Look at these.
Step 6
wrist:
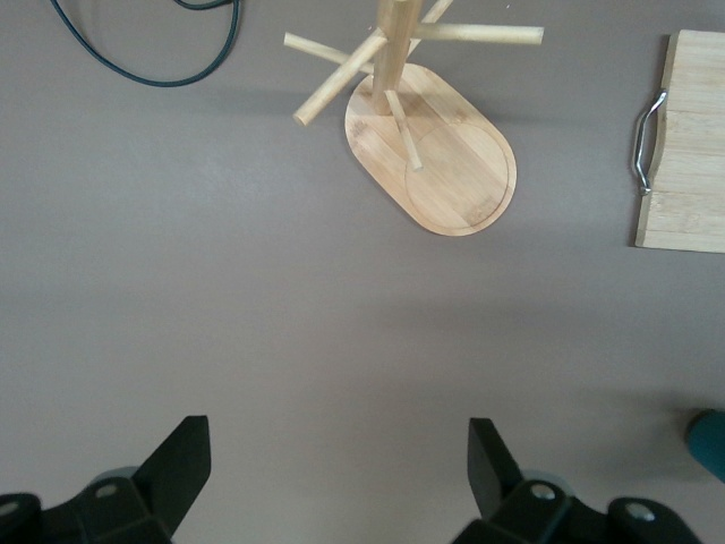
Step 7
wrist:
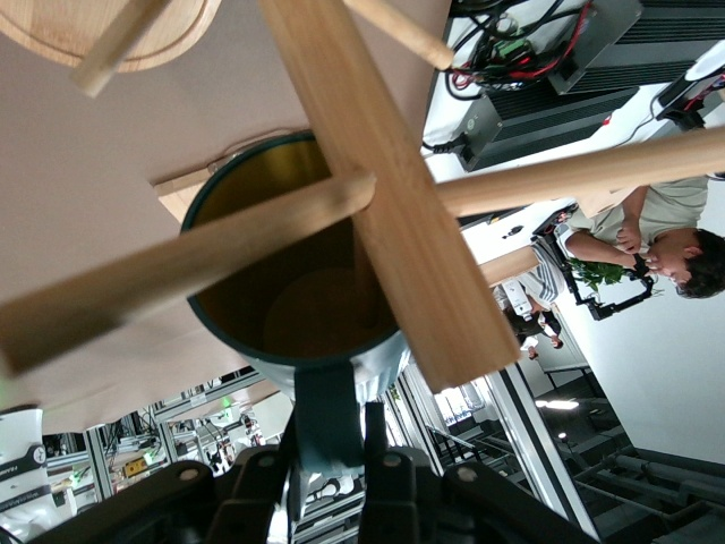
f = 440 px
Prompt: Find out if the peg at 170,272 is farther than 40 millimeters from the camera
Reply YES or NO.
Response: YES.

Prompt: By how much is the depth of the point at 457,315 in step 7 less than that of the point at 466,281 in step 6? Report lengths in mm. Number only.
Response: 435

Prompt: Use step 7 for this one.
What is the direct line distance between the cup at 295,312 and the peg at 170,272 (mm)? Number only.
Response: 137

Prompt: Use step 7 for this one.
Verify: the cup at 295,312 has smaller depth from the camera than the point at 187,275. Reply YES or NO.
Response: NO.

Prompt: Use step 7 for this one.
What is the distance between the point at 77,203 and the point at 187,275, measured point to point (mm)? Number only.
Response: 456

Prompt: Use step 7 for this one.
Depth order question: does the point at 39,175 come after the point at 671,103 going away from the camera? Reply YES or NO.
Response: NO.

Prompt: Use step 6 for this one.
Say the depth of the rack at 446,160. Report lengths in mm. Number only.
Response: 502

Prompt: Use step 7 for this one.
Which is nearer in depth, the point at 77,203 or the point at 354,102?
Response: point at 354,102

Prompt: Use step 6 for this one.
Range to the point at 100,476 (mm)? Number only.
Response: 571

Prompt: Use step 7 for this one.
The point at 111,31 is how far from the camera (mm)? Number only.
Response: 174

